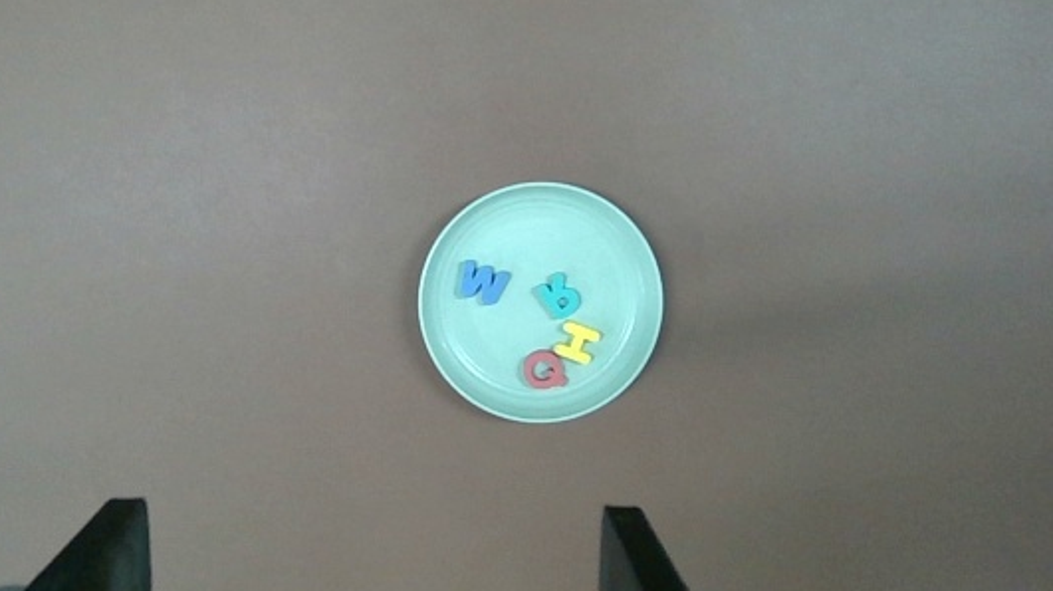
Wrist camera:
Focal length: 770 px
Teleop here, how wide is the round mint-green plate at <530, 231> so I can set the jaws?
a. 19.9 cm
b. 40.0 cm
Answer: a.
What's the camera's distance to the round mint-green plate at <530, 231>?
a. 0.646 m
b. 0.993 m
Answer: a.
